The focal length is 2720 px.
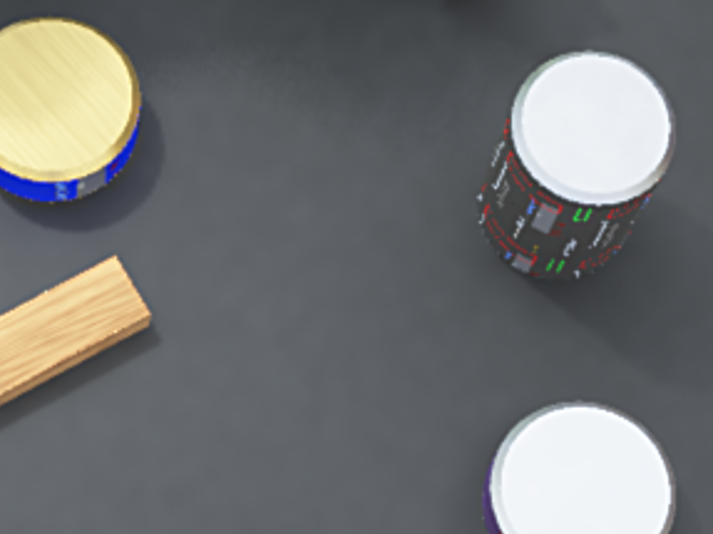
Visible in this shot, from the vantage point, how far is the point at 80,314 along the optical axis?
4.160ft

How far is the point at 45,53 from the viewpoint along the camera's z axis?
4.234 feet

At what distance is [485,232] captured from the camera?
1.314 m

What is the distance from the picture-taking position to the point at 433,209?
4.340ft

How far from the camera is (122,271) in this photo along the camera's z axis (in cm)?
127.7
